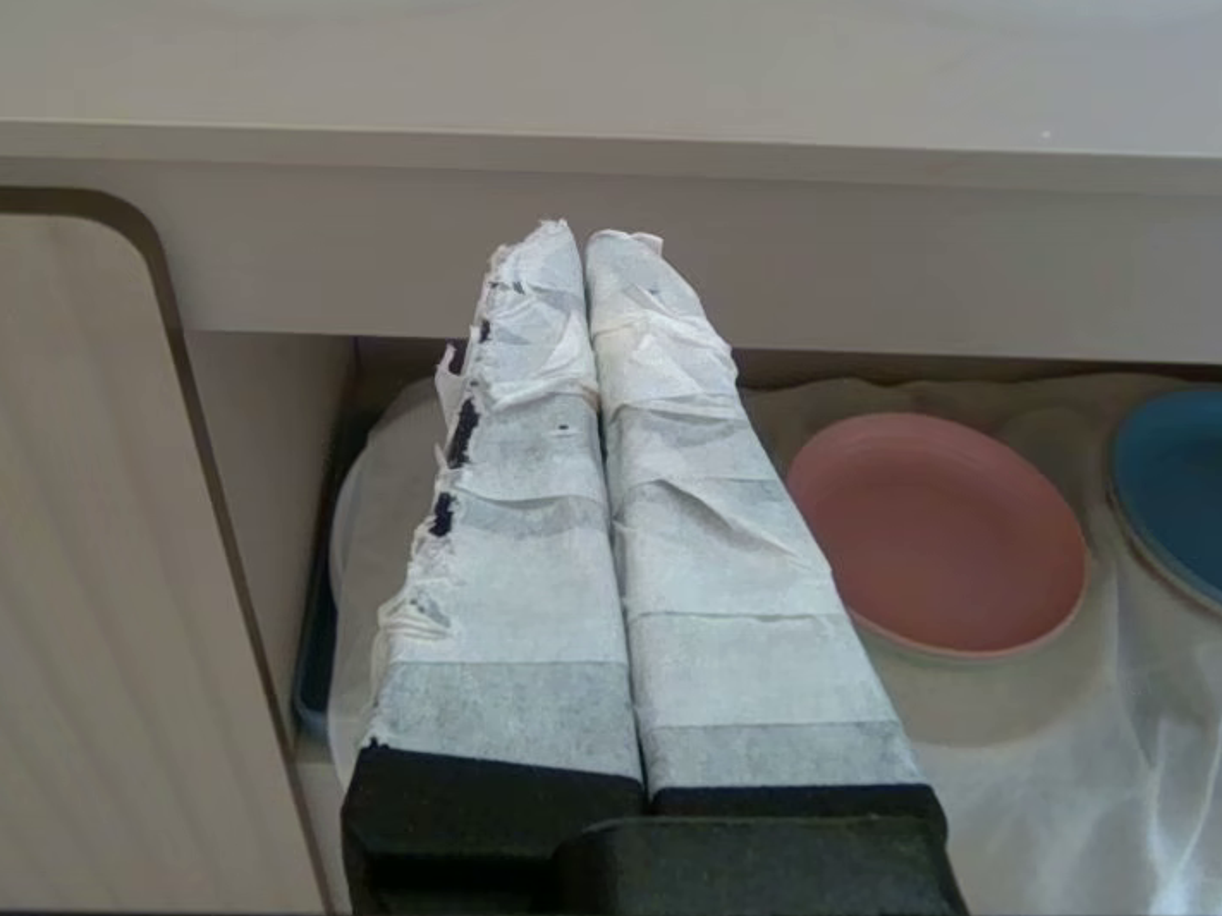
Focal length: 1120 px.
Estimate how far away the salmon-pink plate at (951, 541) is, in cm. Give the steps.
Actual span ≈ 18.1 cm
Edges: (889, 415), (1007, 654)
Span in the image = √((1007 − 889)² + (654 − 415)²) = 267 px
Depth = focal length × actual span ÷ span in the image = 1120 × 18.1 ÷ 267 = 75.9 cm
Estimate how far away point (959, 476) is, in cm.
77.3
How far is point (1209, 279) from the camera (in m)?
0.399
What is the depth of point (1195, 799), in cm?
68.0
